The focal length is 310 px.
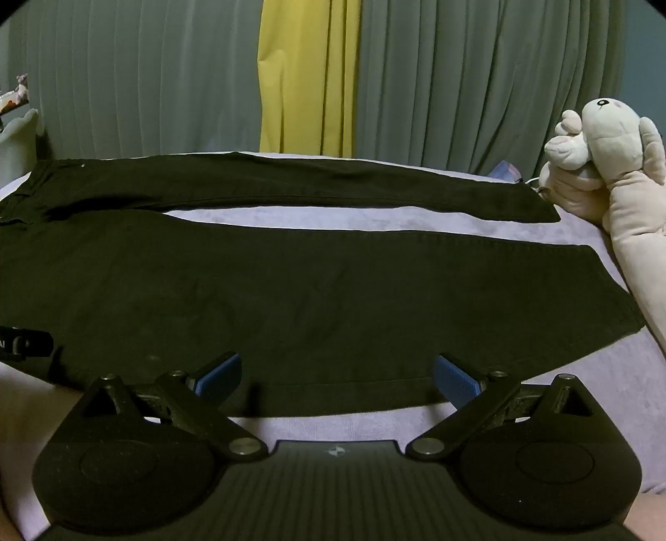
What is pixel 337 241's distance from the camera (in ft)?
0.93

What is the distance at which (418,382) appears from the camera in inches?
7.53

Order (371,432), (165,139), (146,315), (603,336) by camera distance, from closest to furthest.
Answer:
1. (371,432)
2. (146,315)
3. (603,336)
4. (165,139)

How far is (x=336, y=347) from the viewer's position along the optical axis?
0.673 ft

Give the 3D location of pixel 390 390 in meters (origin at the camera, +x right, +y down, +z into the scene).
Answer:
(0.029, 0.064, 0.185)

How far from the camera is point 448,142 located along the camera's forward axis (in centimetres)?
121.7

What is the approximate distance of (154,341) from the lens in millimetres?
187

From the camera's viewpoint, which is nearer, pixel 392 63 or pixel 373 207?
pixel 373 207

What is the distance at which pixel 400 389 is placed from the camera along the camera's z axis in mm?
186

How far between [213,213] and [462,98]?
1.26 metres

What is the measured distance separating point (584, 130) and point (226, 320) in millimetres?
632

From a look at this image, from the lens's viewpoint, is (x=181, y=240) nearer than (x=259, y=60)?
Yes

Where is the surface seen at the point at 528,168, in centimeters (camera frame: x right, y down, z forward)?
(91.4, -58.6, 126.3)

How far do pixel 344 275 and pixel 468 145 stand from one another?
4.208 feet

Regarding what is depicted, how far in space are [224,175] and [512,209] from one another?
413 millimetres

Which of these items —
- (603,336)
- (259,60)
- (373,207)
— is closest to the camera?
(603,336)

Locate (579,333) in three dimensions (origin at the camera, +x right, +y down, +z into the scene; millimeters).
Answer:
(231, 44, 237)

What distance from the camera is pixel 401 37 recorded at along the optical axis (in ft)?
3.03

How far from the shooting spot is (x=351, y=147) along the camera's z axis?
1205mm

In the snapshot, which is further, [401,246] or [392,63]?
[392,63]

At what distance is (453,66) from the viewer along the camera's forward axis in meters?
1.00

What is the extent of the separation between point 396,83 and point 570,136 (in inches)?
34.13

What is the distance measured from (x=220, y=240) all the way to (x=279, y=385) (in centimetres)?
15.1
